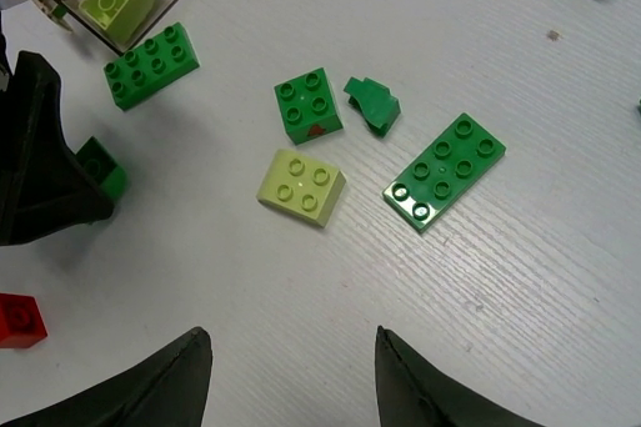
**Question:** In a mirrored, selfie-style preview of this shot, which way from the yellow-green lego at pixel (303, 185) is the red lego at pixel (10, 321): left or right?
**Answer:** right

**Question:** Suppose the yellow-green lego at pixel (303, 185) stays put and the green brick at pixel (466, 150) is blown toward it. Would the green brick at pixel (466, 150) drift to the right in the photo?
**Answer:** no

**Question:** As seen from the camera, a string stretched from the red lego at pixel (10, 321) to the gripper would run in which direction, right or left?
**Answer:** right

